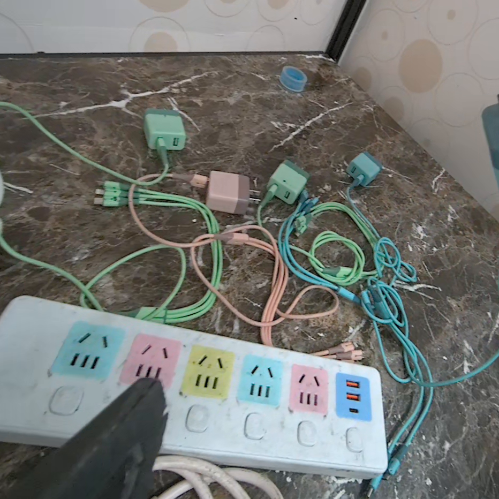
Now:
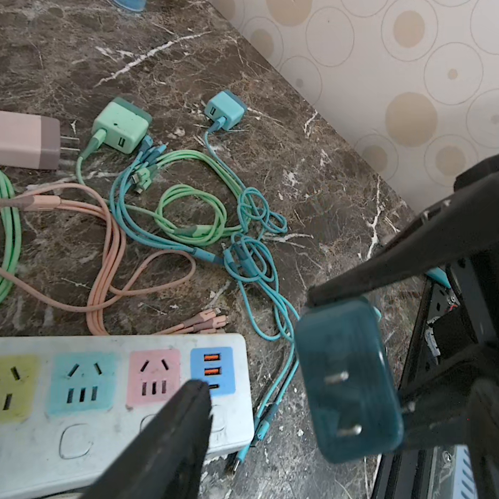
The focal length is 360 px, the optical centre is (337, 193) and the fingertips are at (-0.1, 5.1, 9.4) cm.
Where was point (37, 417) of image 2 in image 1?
[232, 399]
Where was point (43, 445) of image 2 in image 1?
[234, 422]
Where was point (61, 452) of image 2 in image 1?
[245, 432]
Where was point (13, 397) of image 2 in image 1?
[218, 380]
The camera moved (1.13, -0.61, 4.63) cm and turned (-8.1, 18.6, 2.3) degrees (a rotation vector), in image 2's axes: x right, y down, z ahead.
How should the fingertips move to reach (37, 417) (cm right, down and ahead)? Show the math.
In image 1: (232, 399)
Lens distortion: small
With the camera's turn undone = (232, 399) rotated by (8.1, -18.6, -2.3) degrees = (109, 368)
Shift in x = 109 - 37 = 72 px
Pixels from centre = 109 - 337 = -228 px
Depth = (focal length * move right - pixels from centre * move ahead) / shift = (360 * 1.13 - (-228) * 4.63) / 72 = (406.8 - (-1055.64)) / 72 = 1462.44 / 72 = 20.3 cm
Right of the camera: about -16.9 cm
Down from the camera: about 11.8 cm
Offset = (right, down, depth) - fingertips = (-16.9, 11.8, 20.3) - (-0.1, 5.1, 9.4) = (-16.8, 6.7, 10.9) cm
Is that point where the fingertips would close? no
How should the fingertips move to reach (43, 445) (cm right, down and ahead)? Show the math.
In image 1: (234, 422)
Lens distortion: small
With the camera's turn undone = (234, 422) rotated by (8.1, -18.6, -2.3) degrees = (114, 390)
Shift in x = 114 - 43 = 71 px
Pixels from centre = 114 - 337 = -223 px
Depth = (focal length * move right - pixels from centre * move ahead) / shift = (360 * 1.13 - (-223) * 4.63) / 71 = (406.8 - (-1032.49)) / 71 = 1439.29 / 71 = 20.3 cm
Right of the camera: about -16.6 cm
Down from the camera: about 13.3 cm
Offset = (right, down, depth) - fingertips = (-16.6, 13.3, 20.3) - (-0.1, 5.1, 9.4) = (-16.5, 8.2, 10.9) cm
Is that point where the fingertips would close? no
